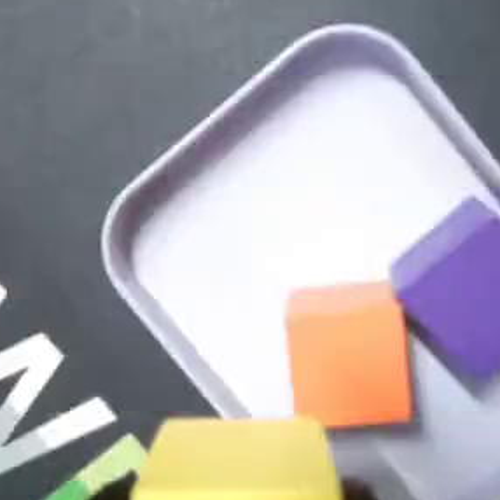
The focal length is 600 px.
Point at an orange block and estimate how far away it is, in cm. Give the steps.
Location: (347, 331)
Edge pixels: (291, 360), (406, 351)
Size in pixels = √((406 − 291)² + (360 − 351)²) = 115 px
Physical size ≈ 2.5 cm
Distance from the camera = focal length × physical size / size in pixels = 600 × 2.5 / 115 = 13.0 cm
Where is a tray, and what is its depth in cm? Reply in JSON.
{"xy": [324, 168], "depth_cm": 14.9}
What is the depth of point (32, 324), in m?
0.17
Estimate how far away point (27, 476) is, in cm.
17.5
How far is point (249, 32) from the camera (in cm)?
15.0
